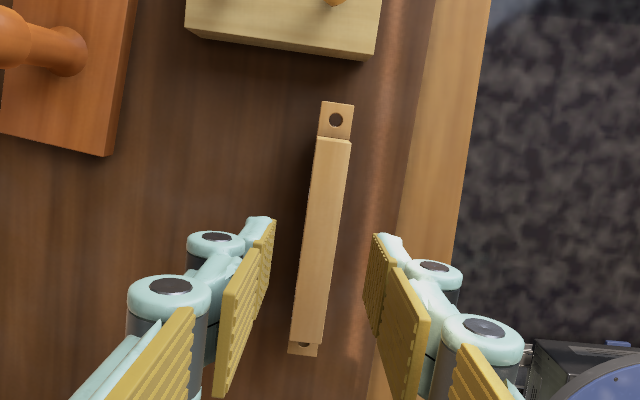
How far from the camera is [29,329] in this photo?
1.039ft

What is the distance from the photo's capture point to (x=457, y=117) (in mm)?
301

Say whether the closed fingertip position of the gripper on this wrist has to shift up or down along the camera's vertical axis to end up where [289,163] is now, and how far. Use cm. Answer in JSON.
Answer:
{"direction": "up", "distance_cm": 5.5}

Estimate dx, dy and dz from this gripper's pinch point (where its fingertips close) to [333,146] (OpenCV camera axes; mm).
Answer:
(7, -58, 37)

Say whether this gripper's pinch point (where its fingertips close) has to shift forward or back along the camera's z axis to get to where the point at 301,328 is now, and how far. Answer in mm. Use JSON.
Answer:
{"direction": "forward", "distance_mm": 55}

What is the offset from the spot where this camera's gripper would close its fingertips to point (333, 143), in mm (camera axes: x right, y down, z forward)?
(7, -60, 37)

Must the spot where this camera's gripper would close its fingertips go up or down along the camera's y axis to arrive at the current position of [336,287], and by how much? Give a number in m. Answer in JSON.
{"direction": "down", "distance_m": 0.026}

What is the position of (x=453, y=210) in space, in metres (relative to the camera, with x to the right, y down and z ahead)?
(0.088, 0.007, 0.312)

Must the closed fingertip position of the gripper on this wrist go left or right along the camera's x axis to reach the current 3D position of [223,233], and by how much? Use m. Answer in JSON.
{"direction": "left", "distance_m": 0.036}

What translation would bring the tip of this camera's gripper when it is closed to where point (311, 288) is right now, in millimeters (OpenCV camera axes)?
(-4, 14, 51)

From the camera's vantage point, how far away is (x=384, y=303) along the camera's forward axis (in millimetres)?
172

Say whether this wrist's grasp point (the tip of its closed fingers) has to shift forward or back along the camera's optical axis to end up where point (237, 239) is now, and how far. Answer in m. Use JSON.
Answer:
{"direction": "back", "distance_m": 0.024}

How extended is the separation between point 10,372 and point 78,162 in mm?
155

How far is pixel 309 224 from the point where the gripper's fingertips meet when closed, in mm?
49

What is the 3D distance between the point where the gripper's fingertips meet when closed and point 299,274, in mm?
51

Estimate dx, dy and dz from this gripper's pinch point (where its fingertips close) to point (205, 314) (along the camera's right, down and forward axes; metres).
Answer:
(-0.030, -0.002, -0.074)

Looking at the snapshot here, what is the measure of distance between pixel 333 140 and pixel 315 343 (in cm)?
10.8

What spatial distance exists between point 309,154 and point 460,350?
194 millimetres

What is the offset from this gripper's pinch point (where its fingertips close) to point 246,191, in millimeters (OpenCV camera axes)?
(-46, -37, 102)

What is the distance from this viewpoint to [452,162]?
307 millimetres
